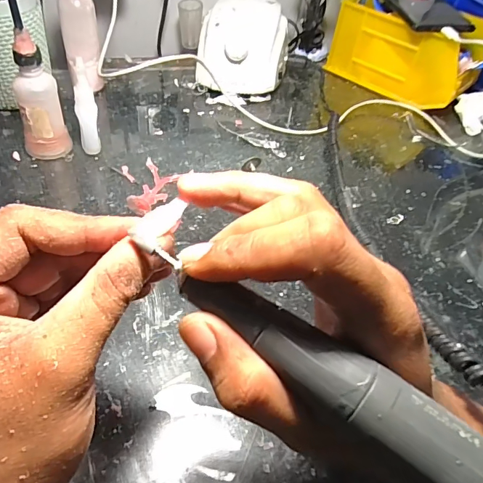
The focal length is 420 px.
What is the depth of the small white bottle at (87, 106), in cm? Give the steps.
Edges: (75, 58), (95, 155)
Physical size: about 9.2 cm
Size in pixels = sqrt((95 - 75)^2 + (155 - 58)^2) = 99 px
Depth = focal length * physical size / size in pixels = 420 * 9.2 / 99 = 39.0 cm
